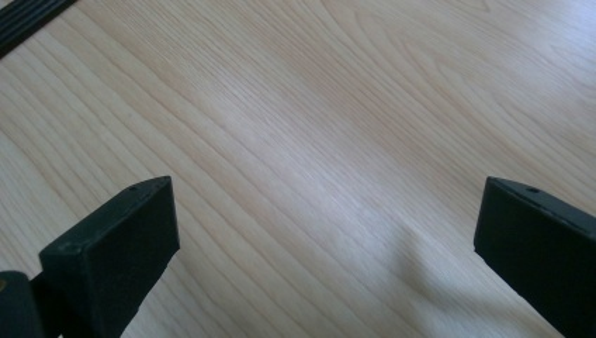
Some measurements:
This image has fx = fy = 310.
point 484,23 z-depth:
17cm
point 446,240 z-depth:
13cm
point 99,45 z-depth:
17cm
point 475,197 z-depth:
13cm
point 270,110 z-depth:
15cm
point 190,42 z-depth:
17cm
